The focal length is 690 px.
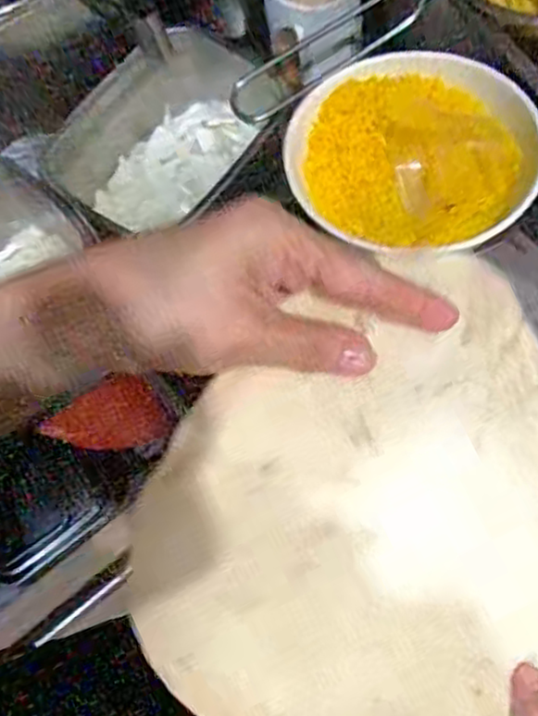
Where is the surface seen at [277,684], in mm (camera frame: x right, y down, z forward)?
(3, 161, 320)

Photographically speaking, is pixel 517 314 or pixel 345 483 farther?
pixel 517 314

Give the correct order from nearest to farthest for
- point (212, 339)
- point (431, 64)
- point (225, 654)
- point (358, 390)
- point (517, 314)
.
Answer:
1. point (212, 339)
2. point (358, 390)
3. point (225, 654)
4. point (517, 314)
5. point (431, 64)

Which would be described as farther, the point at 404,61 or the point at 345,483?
the point at 404,61

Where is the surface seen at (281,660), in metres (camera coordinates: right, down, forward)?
(0.006, 0.147, 0.318)

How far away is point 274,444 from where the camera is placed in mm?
268

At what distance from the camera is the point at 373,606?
32.2 cm

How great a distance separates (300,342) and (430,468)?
0.324 ft

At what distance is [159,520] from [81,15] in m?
0.443

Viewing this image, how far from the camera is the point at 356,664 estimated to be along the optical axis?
0.328 metres

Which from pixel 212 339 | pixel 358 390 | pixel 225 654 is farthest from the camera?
pixel 225 654

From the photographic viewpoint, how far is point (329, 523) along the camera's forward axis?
0.980 ft

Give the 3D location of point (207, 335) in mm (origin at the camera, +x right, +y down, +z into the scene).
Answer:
(-20, -6, 251)

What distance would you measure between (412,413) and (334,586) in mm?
93

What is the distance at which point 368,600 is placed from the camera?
32.1 centimetres

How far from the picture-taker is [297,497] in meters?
0.285

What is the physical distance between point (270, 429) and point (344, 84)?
1.112 ft

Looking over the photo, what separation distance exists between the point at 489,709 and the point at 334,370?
20.9 cm

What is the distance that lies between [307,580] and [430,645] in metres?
0.082

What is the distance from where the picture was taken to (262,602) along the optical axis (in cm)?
30.5

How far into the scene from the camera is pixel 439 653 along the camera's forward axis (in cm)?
33.2

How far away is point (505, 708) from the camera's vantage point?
0.330m

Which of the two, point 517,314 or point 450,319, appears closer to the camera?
point 450,319
